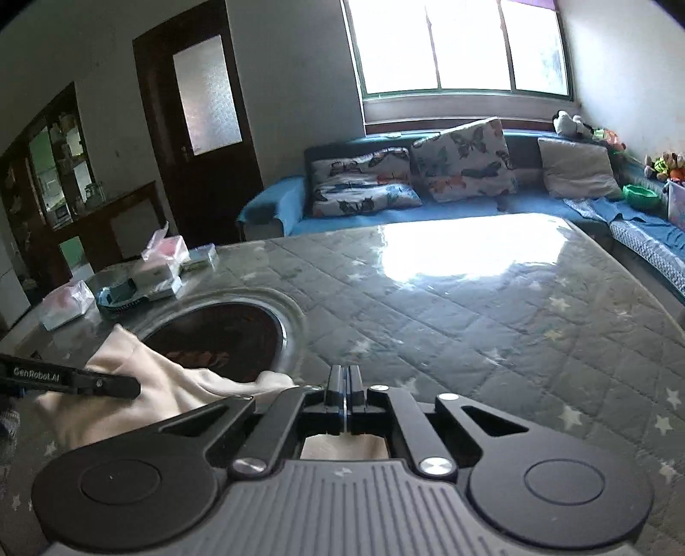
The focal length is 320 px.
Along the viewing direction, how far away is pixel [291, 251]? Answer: Looks like 56.6 centimeters.
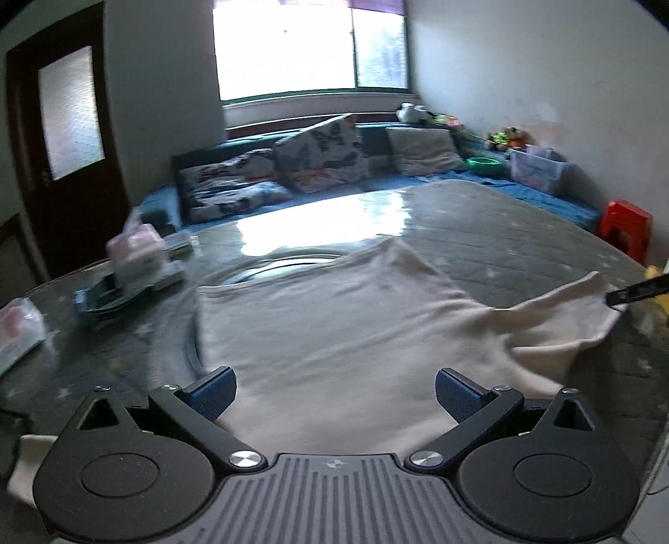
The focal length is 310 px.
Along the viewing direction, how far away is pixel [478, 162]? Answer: Looks like 200.1 centimeters.
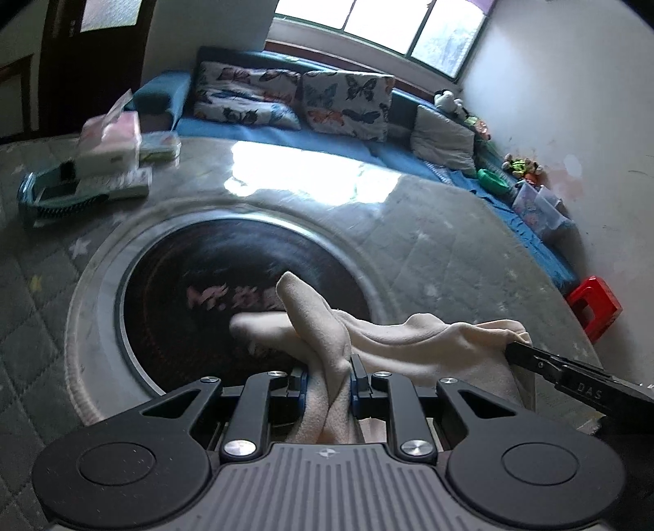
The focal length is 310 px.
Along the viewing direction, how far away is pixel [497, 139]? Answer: Looks like 222.8 centimeters.
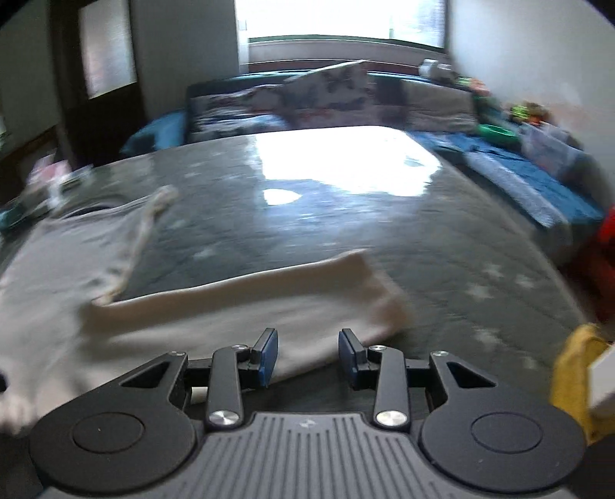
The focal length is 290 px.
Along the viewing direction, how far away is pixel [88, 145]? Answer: Looks like 186.3 centimeters.
